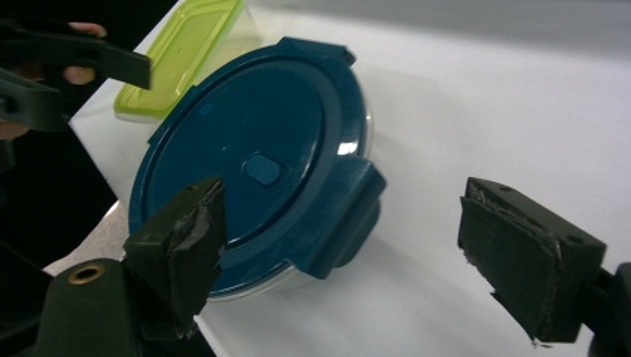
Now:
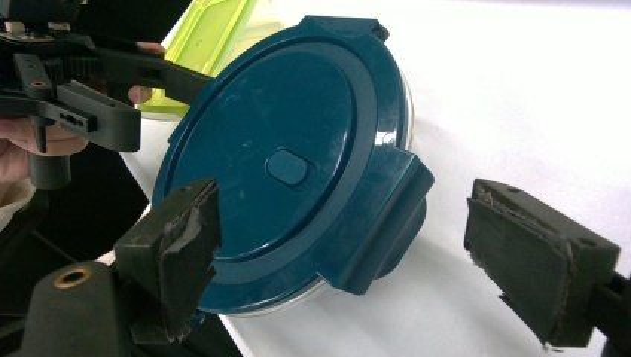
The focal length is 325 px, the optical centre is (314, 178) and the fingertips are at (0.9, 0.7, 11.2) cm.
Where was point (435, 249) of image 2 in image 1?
[388, 246]
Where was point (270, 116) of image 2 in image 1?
[248, 124]
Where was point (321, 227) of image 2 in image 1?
[291, 221]
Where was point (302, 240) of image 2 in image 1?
[274, 232]
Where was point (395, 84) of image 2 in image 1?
[358, 102]
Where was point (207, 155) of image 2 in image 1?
[188, 156]
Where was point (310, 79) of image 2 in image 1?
[286, 93]
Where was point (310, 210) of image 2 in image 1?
[281, 206]
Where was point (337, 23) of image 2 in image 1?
[311, 46]
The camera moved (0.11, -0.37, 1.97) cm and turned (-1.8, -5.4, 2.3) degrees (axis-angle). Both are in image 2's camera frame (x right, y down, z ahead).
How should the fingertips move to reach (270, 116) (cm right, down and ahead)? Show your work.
In image 1: (248, 124)
Lens distortion: small
With the camera's turn undone = (248, 124) rotated by (1.8, 5.4, -2.3) degrees = (277, 116)
Parallax in x = 277 - 270 = 7 px, too small to triangulate
Depth by eye ~ 15.3 cm
Right of the camera = (x - centre x) * depth / focal length = (270 - 314) * 15.3 / 325 = -2.1 cm
Down from the camera = (y - centre y) * depth / focal length = (116 - 178) * 15.3 / 325 = -2.9 cm
Offset = (right, down, depth) - fingertips = (-2.1, -2.9, 15.3) - (0.9, 0.7, 11.2) = (-3.0, -3.6, 4.1) cm
Between the fingers? no
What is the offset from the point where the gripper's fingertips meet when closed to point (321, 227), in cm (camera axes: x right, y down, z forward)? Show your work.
In image 1: (291, 221)
Lens distortion: small
With the camera's turn undone = (291, 221) rotated by (1.8, 5.4, -2.3) degrees = (323, 211)
Parallax in y = 211 - 227 = -16 px
Pixels from centre = 211 - 178 = 33 px
Depth = (focal length * move down - pixels from centre * move ahead) / parallax = (325 * (-0.37) - 33 * 1.97) / (-16) = (-120.25 - 65.01) / (-16) = -185.26 / (-16) = 11.6 cm
Right of the camera = (x - centre x) * depth / focal length = (321 - 314) * 11.6 / 325 = 0.2 cm
Down from the camera = (y - centre y) * depth / focal length = (227 - 178) * 11.6 / 325 = 1.7 cm
Offset = (right, down, depth) - fingertips = (0.2, 1.7, 11.6) - (0.9, 0.7, 11.2) = (-0.7, 1.0, 0.4) cm
Between the fingers? maybe
